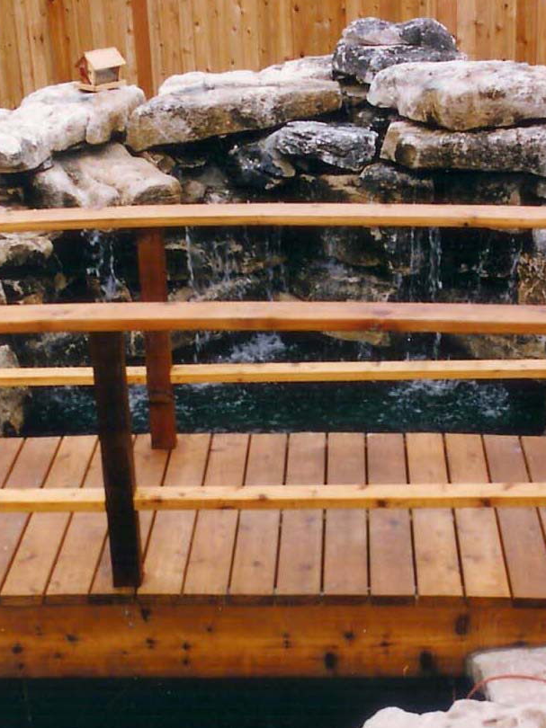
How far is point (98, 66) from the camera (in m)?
6.645
